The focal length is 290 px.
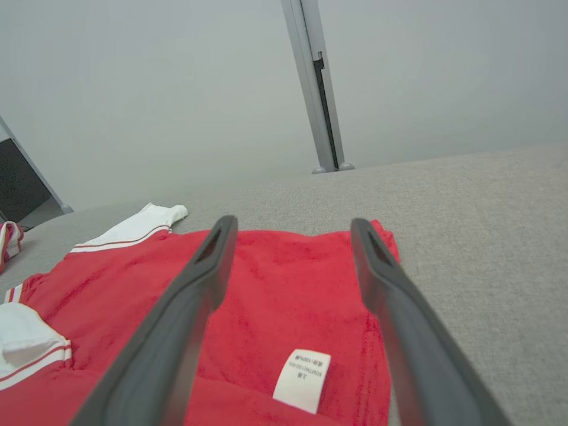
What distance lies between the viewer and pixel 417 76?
556mm

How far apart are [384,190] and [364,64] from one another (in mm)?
367

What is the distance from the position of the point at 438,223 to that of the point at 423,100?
42.8cm

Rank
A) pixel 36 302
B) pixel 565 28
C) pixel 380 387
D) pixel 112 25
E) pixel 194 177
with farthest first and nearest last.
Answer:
1. pixel 194 177
2. pixel 112 25
3. pixel 565 28
4. pixel 36 302
5. pixel 380 387

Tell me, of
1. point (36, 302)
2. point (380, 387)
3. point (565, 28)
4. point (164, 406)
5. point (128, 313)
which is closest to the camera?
point (164, 406)

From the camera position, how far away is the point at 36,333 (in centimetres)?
25.7

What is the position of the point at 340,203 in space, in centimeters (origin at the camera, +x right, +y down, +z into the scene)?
(6.6, -1.2, 33.2)

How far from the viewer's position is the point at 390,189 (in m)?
0.332

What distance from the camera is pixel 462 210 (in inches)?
10.40

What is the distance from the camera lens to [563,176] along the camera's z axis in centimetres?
27.2

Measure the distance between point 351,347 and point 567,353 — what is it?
121mm

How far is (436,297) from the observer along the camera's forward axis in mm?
197

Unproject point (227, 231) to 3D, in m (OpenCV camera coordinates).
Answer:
(-0.019, 0.006, 0.097)

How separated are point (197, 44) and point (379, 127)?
0.438 meters

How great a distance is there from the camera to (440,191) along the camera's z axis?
0.301m

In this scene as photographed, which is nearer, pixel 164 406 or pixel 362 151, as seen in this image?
pixel 164 406

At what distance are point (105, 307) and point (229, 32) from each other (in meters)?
0.571

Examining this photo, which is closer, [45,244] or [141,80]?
[45,244]

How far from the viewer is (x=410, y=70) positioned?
553 millimetres

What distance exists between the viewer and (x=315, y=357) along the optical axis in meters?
0.168

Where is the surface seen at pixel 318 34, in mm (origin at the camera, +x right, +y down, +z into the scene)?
(69, -357, 564)

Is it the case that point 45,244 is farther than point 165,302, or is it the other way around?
point 45,244

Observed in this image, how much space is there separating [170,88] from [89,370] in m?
0.651
